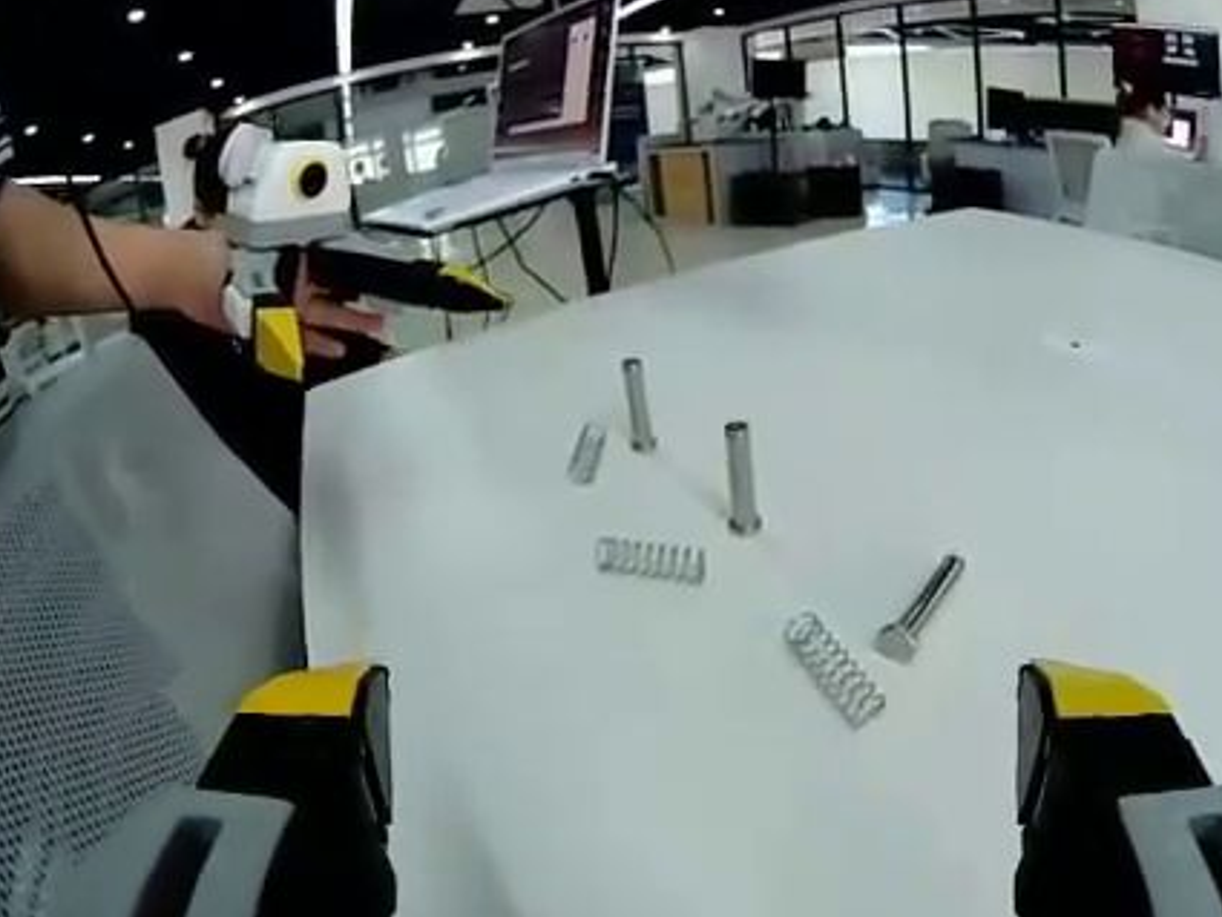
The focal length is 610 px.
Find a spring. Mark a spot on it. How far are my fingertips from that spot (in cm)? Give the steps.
Where the fingertips would meet: at (699, 715), depth ≈ 12.5 cm
Spring: at (619, 559), depth ≈ 31.4 cm
Forward = object depth − fingertip depth = 31.4 − 12.5 = 18.9 cm
Right of the fingertips ≈ -3.7 cm
Down from the fingertips ≈ 0.2 cm
Straight-line distance = √(forward² + right² + down²) = √(18.9² + (-3.7)² + 0.2²) = 19.3 cm
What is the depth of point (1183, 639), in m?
0.197
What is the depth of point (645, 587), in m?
0.292
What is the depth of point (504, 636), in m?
0.266
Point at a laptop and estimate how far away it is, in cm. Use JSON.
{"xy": [550, 130], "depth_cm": 78.9}
